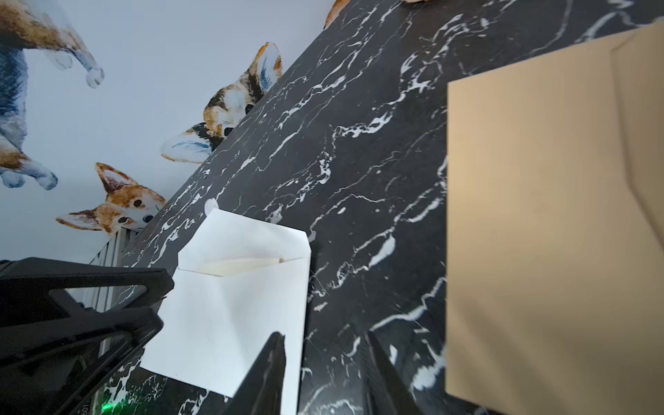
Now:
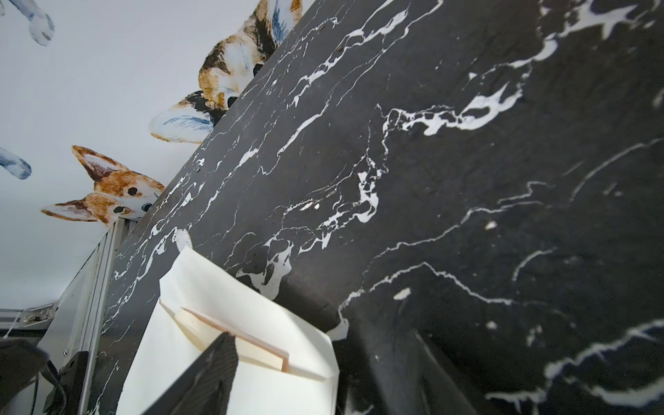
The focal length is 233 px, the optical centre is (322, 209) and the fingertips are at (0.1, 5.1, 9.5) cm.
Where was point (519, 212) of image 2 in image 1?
[389, 164]
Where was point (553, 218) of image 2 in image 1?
[400, 164]
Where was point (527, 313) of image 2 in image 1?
[390, 201]
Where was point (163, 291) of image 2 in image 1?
[181, 261]
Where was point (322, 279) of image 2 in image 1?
[300, 217]
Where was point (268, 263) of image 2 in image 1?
[266, 219]
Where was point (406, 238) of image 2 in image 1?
[343, 186]
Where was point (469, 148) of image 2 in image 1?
[371, 141]
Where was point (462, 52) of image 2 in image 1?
[369, 98]
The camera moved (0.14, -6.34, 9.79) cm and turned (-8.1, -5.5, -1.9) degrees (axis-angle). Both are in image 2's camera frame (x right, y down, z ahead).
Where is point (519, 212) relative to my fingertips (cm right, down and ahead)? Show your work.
In image 1: (389, 164)
Lens distortion: small
Without the rotation = (389, 164) rotated by (8.1, 5.5, 1.9) degrees = (419, 129)
Shift in x = 419 − 519 = -100 px
Pixels from centre = 419 − 322 = 97 px
Depth = (focal length × move right − pixels from centre × move ahead) ÷ shift = (233 × 0.14 − 97 × 9.79) ÷ (-100) = (32.62 − 949.63) ÷ (-100) = -917.01 ÷ (-100) = 9.2 cm
Right of the camera = (x − centre x) × depth ÷ focal length = (519 − 322) × 9.2 ÷ 233 = 7.8 cm
Down from the camera = (y − centre y) × depth ÷ focal length = (212 − 209) × 9.2 ÷ 233 = 0.1 cm
From the fingertips = (right, down, depth) − fingertips = (7.8, 0.1, 9.2) − (0.1, 5.1, 9.5) = (7.7, -5.0, -0.3) cm
Between the fingers? no
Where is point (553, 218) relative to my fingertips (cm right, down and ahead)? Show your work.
In image 1: (400, 164)
Lens distortion: small
Without the rotation = (400, 164) rotated by (8.1, 5.5, 1.9) degrees = (432, 129)
Shift in x = 432 − 553 = -121 px
Pixels from centre = 432 − 322 = 110 px
Depth = (focal length × move right − pixels from centre × move ahead) ÷ shift = (233 × 0.14 − 110 × 9.79) ÷ (-121) = (32.62 − 1076.9) ÷ (-121) = -1044.28 ÷ (-121) = 8.6 cm
Right of the camera = (x − centre x) × depth ÷ focal length = (553 − 322) × 8.6 ÷ 233 = 8.5 cm
Down from the camera = (y − centre y) × depth ÷ focal length = (218 − 209) × 8.6 ÷ 233 = 0.3 cm
From the fingertips = (right, down, depth) − fingertips = (8.5, 0.3, 8.6) − (0.1, 5.1, 9.5) = (8.4, -4.8, -0.9) cm
Between the fingers? no
